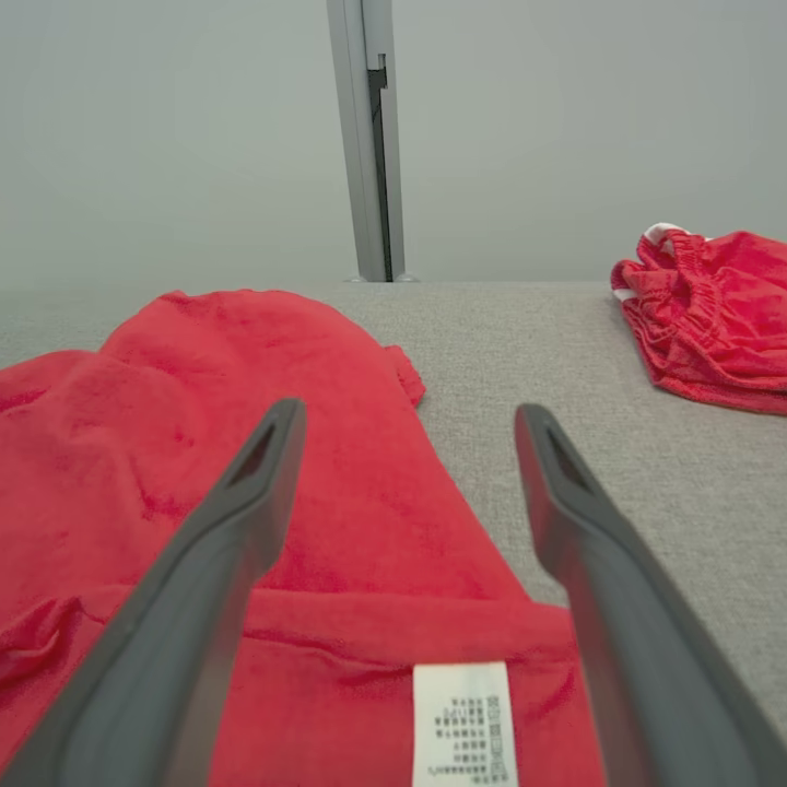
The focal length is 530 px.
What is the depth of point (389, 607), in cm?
15.8
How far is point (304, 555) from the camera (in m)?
0.176
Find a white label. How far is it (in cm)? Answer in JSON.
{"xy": [465, 733], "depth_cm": 13.4}
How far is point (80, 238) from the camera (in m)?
0.721
